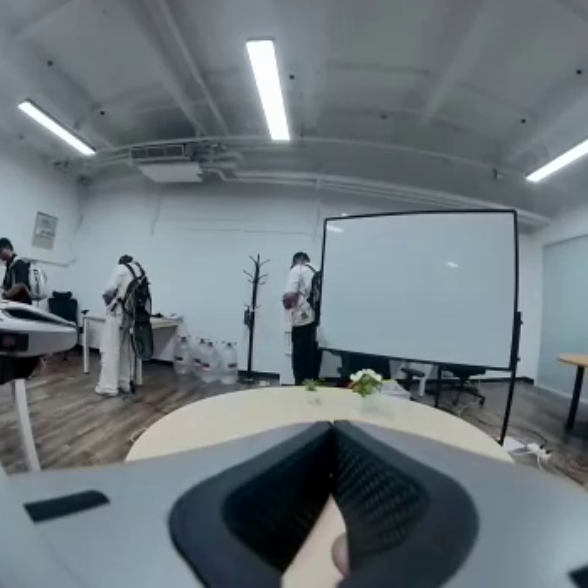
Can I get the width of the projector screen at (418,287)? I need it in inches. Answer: Around 45.9in across.
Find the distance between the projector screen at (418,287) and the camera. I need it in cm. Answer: The depth is 141.9cm.
